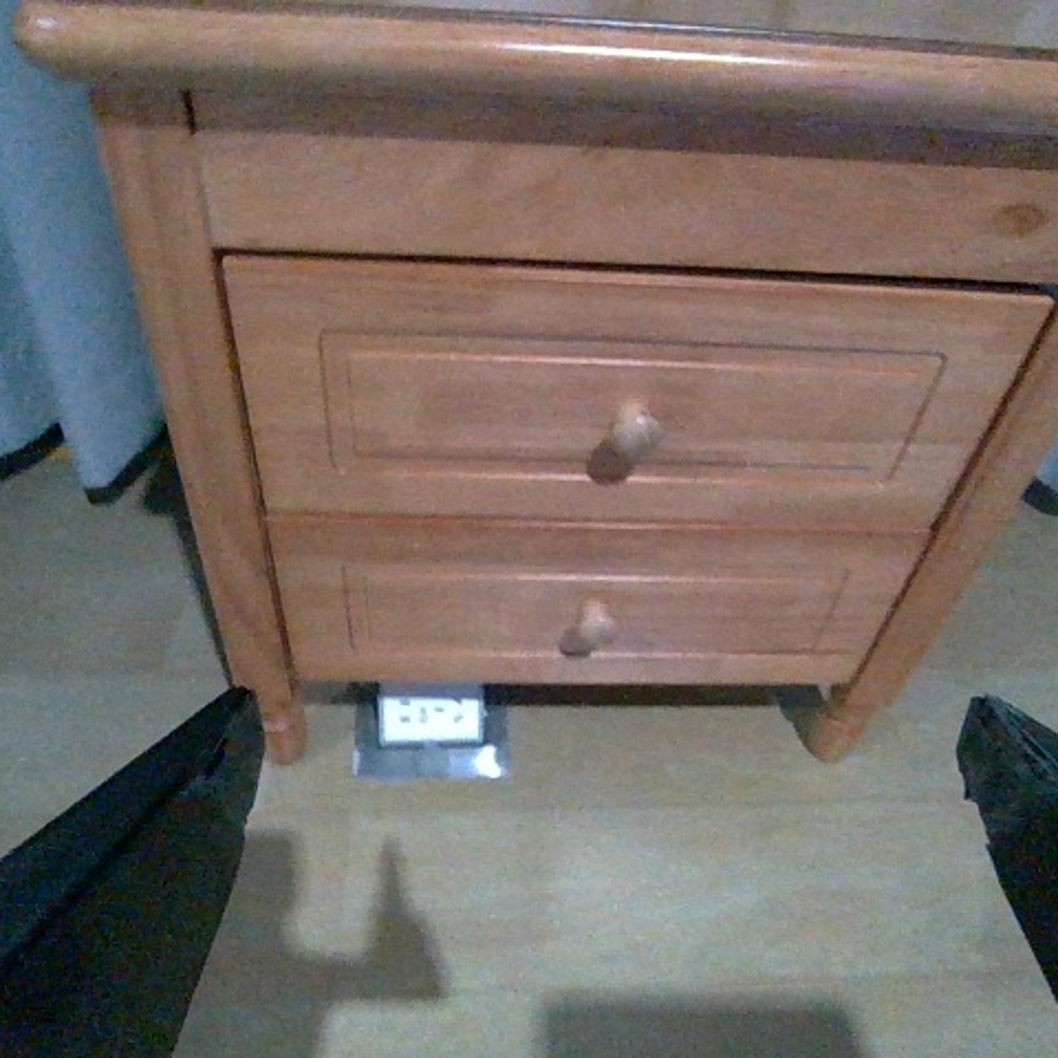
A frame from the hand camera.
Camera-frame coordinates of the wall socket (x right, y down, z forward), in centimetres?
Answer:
[-8.2, 13.1, 66.4]
